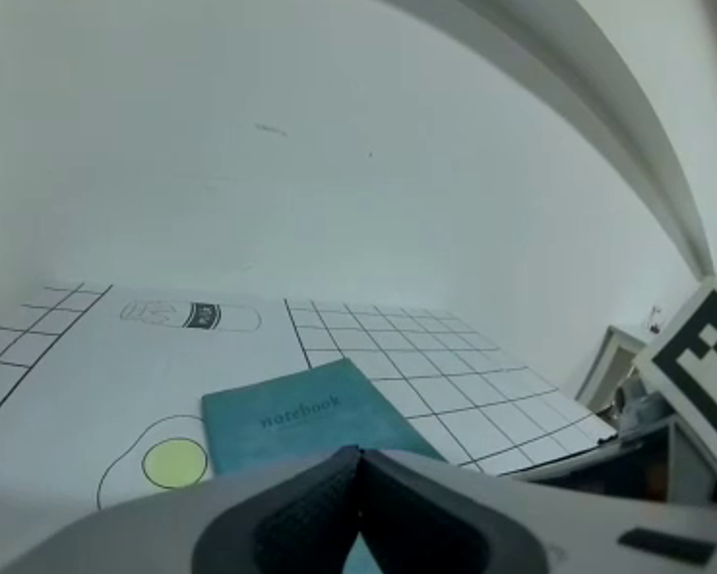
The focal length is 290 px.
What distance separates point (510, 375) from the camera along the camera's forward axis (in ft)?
1.410

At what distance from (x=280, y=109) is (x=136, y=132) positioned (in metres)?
0.226

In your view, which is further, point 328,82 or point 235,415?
point 328,82

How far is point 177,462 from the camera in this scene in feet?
0.553

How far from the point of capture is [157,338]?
30.9 cm

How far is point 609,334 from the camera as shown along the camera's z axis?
1182 millimetres

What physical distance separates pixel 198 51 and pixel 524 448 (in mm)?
684

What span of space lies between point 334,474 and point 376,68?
0.583 meters

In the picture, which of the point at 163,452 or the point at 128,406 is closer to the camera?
the point at 163,452

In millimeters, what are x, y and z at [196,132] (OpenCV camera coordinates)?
(-247, -240, 391)

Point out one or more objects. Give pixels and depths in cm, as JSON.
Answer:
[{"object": "fried-egg drawing", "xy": [173, 464], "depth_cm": 16.6}, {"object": "notebook", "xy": [303, 415], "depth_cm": 22.4}]

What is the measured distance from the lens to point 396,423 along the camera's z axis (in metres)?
0.223

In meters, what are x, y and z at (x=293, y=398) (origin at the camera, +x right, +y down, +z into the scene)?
(-0.057, 0.097, 0.241)

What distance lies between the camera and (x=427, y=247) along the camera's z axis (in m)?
0.613

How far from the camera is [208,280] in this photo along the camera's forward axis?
1.539ft

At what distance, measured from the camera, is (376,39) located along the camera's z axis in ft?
1.431

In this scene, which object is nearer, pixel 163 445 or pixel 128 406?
pixel 163 445

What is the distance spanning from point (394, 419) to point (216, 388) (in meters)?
0.173
